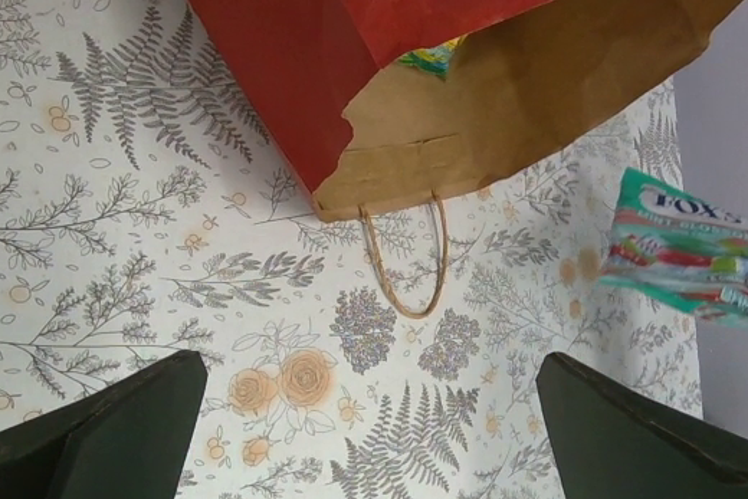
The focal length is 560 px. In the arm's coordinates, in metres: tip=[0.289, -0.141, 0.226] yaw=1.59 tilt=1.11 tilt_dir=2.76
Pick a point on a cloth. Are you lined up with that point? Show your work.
Cloth: pixel (115, 220)
Going straight down, the gripper lands at: (140, 349)
Gap right in the picture ≈ -0.016 m
Gap up in the picture ≈ 0.072 m
Picture right, in the arm's axes = (cos(yaw), sin(yaw)) = (cos(1.59), sin(1.59)) = (-0.019, 1.000)
Picture up, in the arm's axes = (-sin(yaw), cos(yaw)) = (-1.000, -0.019)
Move = gap right × picture right + gap up × picture up = -0.016 × (-0.019, 1.000) + 0.072 × (-1.000, -0.019) = (-0.072, -0.017) m
Goal = tip + move = (0.289, -0.141) + (-0.072, -0.017) = (0.217, -0.158) m
Distance to move = √((-0.072)² + (-0.017)²) = 0.074 m
Lined up (within 0.02 m)? 0.074 ≥ 0.02, so no
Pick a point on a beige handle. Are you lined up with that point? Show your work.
Beige handle: pixel (366, 216)
Going straight down, the gripper lands at: (140, 349)
Gap right in the picture ≈ 0.155 m
Gap up in the picture ≈ 0.097 m
Picture right, in the arm's axes = (cos(yaw), sin(yaw)) = (cos(1.59), sin(1.59)) = (-0.019, 1.000)
Picture up, in the arm's axes = (-sin(yaw), cos(yaw)) = (-1.000, -0.019)
Move = gap right × picture right + gap up × picture up = 0.155 × (-0.019, 1.000) + 0.097 × (-1.000, -0.019) = (-0.100, 0.153) m
Goal = tip + move = (0.289, -0.141) + (-0.100, 0.153) = (0.189, 0.012) m
Distance to move = √((-0.100)² + 0.153²) = 0.183 m
Lined up (within 0.02 m)? 0.183 ≥ 0.02, so no
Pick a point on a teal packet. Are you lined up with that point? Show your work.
Teal packet: pixel (691, 253)
Going straight down, the gripper lands at: (140, 349)
Gap right in the picture ≈ 0.391 m
Gap up in the picture ≈ 0.076 m
Picture right, in the arm's axes = (cos(yaw), sin(yaw)) = (cos(1.59), sin(1.59)) = (-0.019, 1.000)
Picture up, in the arm's axes = (-sin(yaw), cos(yaw)) = (-1.000, -0.019)
Move = gap right × picture right + gap up × picture up = 0.391 × (-0.019, 1.000) + 0.076 × (-1.000, -0.019) = (-0.083, 0.390) m
Goal = tip + move = (0.289, -0.141) + (-0.083, 0.390) = (0.206, 0.249) m
Distance to move = √((-0.083)² + 0.390²) = 0.399 m
Lined up (within 0.02 m)? 0.399 ≥ 0.02, so no
